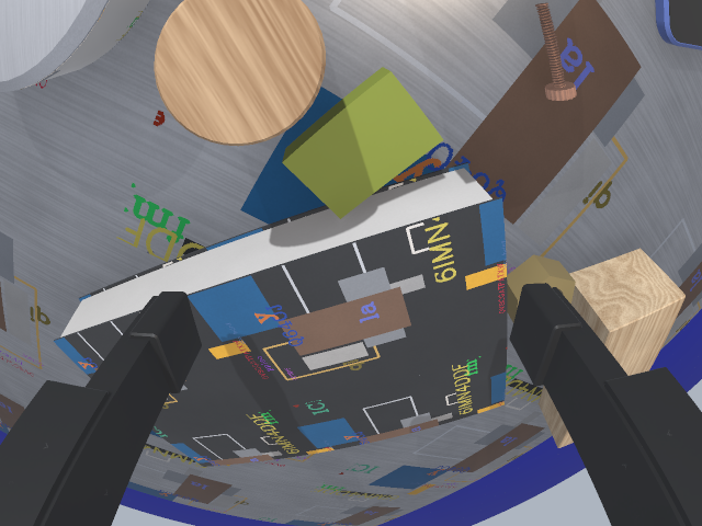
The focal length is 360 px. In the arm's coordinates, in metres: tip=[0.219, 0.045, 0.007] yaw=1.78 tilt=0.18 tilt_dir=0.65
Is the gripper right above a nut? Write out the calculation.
Nut: at (536, 274)
Spot straight below the gripper: (348, 266)
Gap right in the image ≈ 0.087 m
Gap up in the image ≈ -0.027 m
Image right, in the arm's axes = (cos(yaw), sin(yaw)) = (cos(1.78), sin(1.78)) = (-0.208, 0.978)
Image up, in the arm's axes = (-sin(yaw), cos(yaw)) = (-0.978, -0.208)
Move = gap right * image right + gap up * image up = 0.087 * (-0.208, 0.978) + (-0.027) * (-0.978, -0.208) = (0.008, 0.091) m
Goal = tip + move = (0.219, 0.045) + (0.008, 0.091) = (0.227, 0.136) m
Length of the move = sqrt(0.008^2 + 0.091^2) = 0.091 m
Lined up (within 0.02 m)? 0.091 >= 0.02, so no
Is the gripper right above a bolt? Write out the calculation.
Bolt: at (559, 86)
Spot straight below the gripper: (348, 266)
Gap right in the image ≈ 0.080 m
Gap up in the image ≈ 0.057 m
Image right, in the arm's axes = (cos(yaw), sin(yaw)) = (cos(1.78), sin(1.78)) = (-0.208, 0.978)
Image up, in the arm's axes = (-sin(yaw), cos(yaw)) = (-0.978, -0.208)
Move = gap right * image right + gap up * image up = 0.080 * (-0.208, 0.978) + 0.057 * (-0.978, -0.208) = (-0.072, 0.066) m
Goal = tip + move = (0.219, 0.045) + (-0.072, 0.066) = (0.147, 0.111) m
Length of the move = sqrt((-0.072)^2 + 0.066^2) = 0.098 m
Lined up (within 0.02 m)? 0.098 >= 0.02, so no
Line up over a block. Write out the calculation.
Block: at (361, 143)
Spot straight below the gripper: (348, 266)
Gap right in the image ≈ 0.006 m
Gap up in the image ≈ 0.035 m
Image right, in the arm's axes = (cos(yaw), sin(yaw)) = (cos(1.78), sin(1.78)) = (-0.208, 0.978)
Image up, in the arm's axes = (-sin(yaw), cos(yaw)) = (-0.978, -0.208)
Move = gap right * image right + gap up * image up = 0.006 * (-0.208, 0.978) + 0.035 * (-0.978, -0.208) = (-0.035, -0.001) m
Goal = tip + move = (0.219, 0.045) + (-0.035, -0.001) = (0.184, 0.044) m
Length of the move = sqrt((-0.035)^2 + (-0.001)^2) = 0.035 m
Lined up before moving (within 0.02 m)? 0.035 >= 0.02, so no
